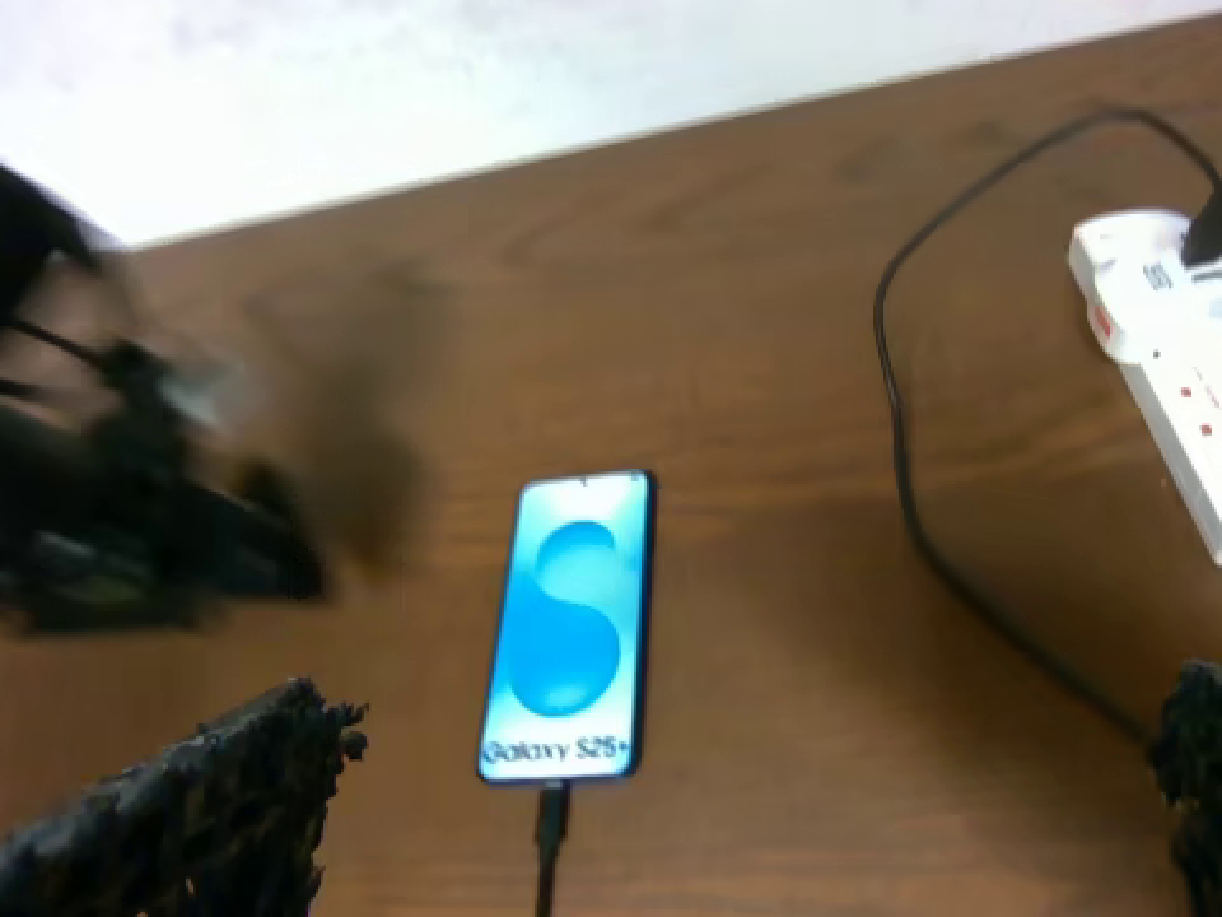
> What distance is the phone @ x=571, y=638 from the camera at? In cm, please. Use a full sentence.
From where the picture was taken, the phone @ x=571, y=638 is about 39.6 cm away.
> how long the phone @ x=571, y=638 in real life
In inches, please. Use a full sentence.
The true length of the phone @ x=571, y=638, not its pixel size, is 6.1 in.
